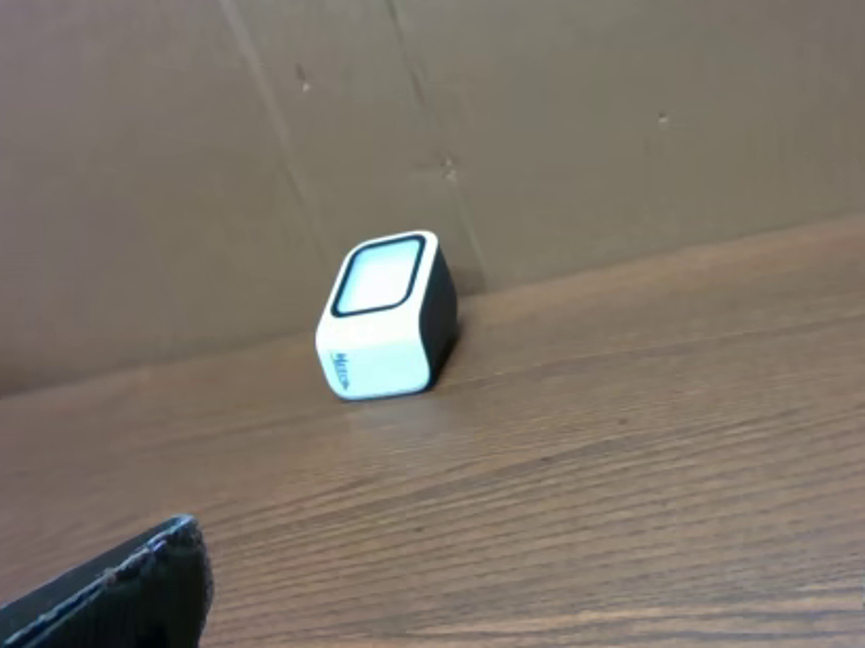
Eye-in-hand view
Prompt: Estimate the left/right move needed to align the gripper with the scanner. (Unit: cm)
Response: left 11.2 centimeters

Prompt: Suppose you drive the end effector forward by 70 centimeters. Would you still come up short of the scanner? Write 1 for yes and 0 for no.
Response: 0

